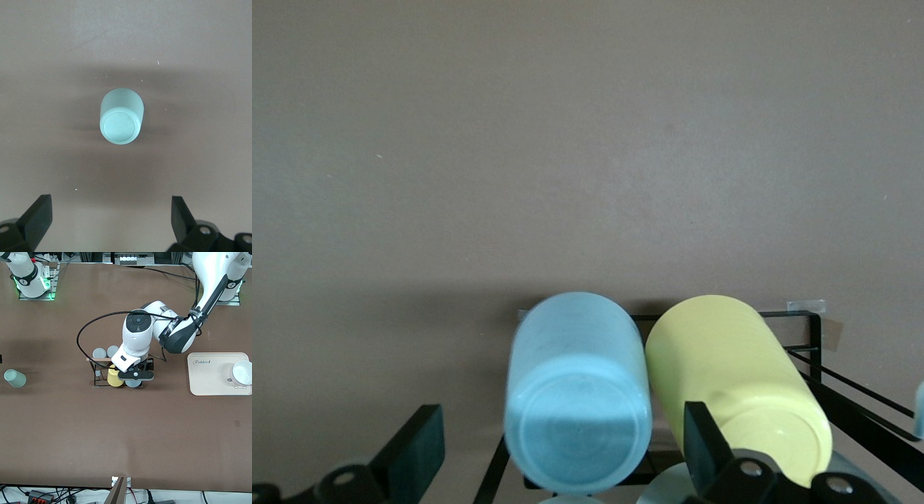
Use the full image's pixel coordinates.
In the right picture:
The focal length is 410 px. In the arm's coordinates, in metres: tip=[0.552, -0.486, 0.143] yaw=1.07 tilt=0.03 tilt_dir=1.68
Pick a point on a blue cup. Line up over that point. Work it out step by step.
Blue cup: pixel (577, 394)
Where the gripper would land: (565, 410)
Error right in the image ≈ 0.006 m
Error up in the image ≈ 0.008 m
Image right, in the arm's axes = (cos(yaw), sin(yaw)) = (cos(1.07), sin(1.07)) = (0.480, 0.877)
Image up, in the arm's axes = (-sin(yaw), cos(yaw)) = (-0.877, 0.480)
Move = error right × image right + error up × image up = 0.006 × (0.480, 0.877) + 0.008 × (-0.877, 0.480) = (-0.004, 0.009) m
Goal = tip + move = (0.552, -0.486) + (-0.004, 0.009) = (0.548, -0.477) m
Distance to move = √((-0.004)² + 0.009²) = 0.010 m
Lined up before the move (within 0.02 m)? 0.010 < 0.02, so yes
